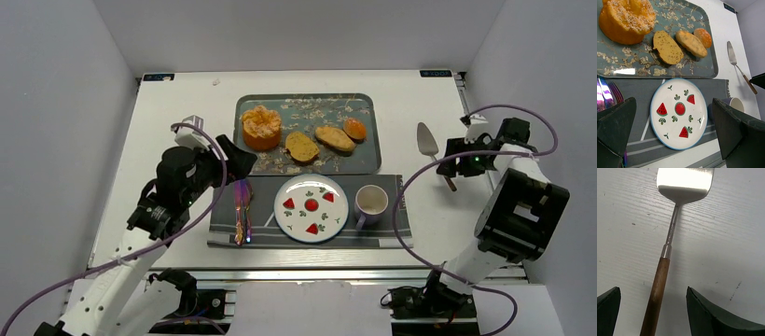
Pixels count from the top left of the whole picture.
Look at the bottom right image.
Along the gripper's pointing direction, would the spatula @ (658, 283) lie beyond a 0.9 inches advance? no
